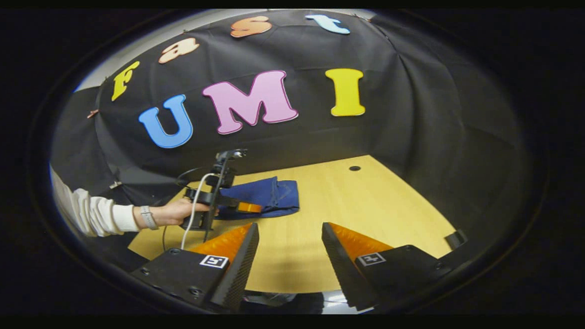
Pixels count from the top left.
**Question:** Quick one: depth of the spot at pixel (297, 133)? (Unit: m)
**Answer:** 0.670 m.

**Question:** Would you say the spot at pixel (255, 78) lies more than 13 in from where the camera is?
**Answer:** Yes.

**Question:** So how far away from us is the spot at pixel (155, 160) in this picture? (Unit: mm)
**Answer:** 647 mm.

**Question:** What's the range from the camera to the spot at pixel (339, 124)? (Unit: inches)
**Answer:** 25.8 in.

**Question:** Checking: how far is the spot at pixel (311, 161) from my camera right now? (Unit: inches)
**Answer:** 30.0 in.

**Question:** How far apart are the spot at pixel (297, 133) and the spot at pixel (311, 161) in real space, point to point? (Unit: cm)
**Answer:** 17.7 cm.

